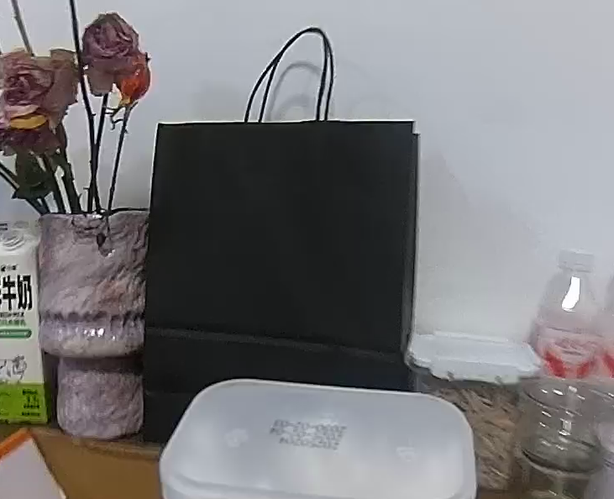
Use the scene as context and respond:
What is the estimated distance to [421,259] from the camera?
649 mm

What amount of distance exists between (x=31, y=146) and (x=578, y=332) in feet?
1.792

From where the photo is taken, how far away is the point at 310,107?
66.7 cm

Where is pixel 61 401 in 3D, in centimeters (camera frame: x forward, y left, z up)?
(64.7, 27.6, -15.9)

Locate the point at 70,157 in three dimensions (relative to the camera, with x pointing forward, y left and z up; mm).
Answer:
(634, 250, 108)

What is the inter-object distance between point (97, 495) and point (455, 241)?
0.424 m

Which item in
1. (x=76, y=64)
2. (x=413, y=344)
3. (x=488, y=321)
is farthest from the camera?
(x=488, y=321)

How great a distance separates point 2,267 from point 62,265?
113mm

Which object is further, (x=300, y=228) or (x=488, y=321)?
(x=488, y=321)

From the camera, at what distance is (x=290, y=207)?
0.569 m

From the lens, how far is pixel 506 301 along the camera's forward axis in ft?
2.067

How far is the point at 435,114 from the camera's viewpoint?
63.4cm

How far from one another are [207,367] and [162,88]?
0.330 metres

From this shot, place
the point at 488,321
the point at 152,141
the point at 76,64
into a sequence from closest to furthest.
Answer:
the point at 76,64 < the point at 488,321 < the point at 152,141

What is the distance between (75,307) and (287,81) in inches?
12.84

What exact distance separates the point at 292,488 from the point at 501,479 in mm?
509

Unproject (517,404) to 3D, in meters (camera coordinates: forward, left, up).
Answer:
(0.527, -0.190, -0.134)

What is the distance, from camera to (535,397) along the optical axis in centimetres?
52.7

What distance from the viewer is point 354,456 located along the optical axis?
9.9 centimetres

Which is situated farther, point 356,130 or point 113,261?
point 113,261

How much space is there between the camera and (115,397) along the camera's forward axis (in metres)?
0.637

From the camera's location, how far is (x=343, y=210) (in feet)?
1.807
